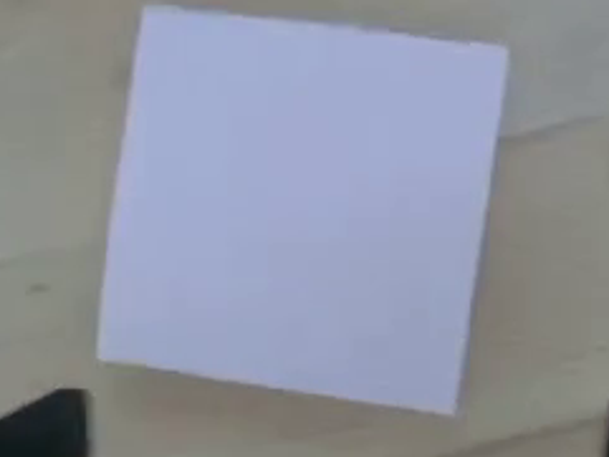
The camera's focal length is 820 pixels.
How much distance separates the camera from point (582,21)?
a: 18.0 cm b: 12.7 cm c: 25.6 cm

a: 18.0 cm

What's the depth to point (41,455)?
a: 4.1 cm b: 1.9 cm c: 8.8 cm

c: 8.8 cm

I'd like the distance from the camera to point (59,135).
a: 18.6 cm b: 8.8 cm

a: 18.6 cm

